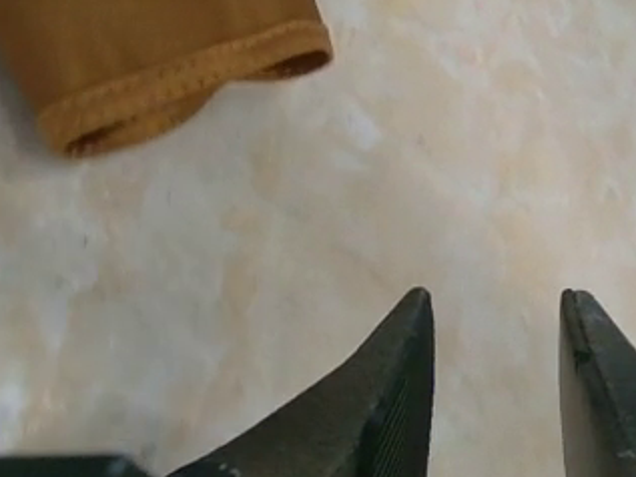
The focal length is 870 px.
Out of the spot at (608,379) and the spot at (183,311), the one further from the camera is the spot at (183,311).
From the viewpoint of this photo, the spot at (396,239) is 24.6 cm away.
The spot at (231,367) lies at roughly 20.9 cm from the camera.
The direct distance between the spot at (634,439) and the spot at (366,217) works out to 16.4 cm.
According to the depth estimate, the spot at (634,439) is 8.1 cm from the camera.
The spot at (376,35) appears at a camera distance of 26.4 cm.
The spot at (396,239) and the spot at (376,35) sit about 6.5 cm from each other.
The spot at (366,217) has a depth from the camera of 24.2 cm.
